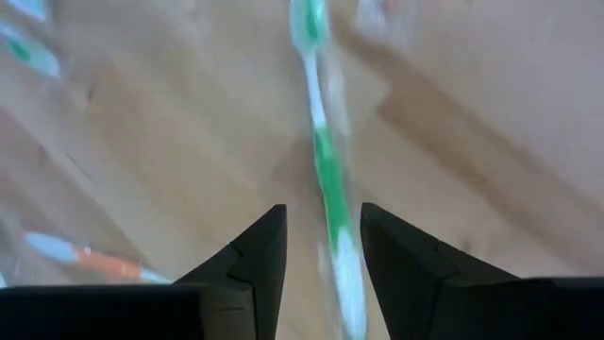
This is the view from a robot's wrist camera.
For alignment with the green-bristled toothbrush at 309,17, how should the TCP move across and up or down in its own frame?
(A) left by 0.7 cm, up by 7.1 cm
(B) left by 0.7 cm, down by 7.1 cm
(A)
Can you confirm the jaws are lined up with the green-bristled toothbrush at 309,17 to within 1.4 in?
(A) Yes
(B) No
(B)
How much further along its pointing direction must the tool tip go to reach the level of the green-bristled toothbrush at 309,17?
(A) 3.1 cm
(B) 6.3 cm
(B)
